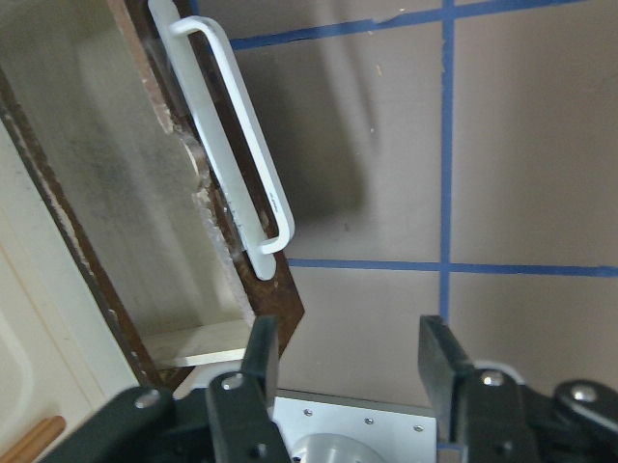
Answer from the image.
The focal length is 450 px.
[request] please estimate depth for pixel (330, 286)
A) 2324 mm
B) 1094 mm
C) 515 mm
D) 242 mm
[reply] C
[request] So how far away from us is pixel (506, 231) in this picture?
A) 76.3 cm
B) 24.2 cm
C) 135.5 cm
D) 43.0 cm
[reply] D
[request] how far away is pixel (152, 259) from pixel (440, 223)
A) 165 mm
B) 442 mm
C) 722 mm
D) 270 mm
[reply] D
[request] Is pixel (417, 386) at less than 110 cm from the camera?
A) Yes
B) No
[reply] A
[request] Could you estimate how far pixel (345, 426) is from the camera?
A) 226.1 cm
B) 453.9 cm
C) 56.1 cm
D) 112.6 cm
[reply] C
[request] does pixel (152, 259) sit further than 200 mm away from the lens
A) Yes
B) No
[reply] A
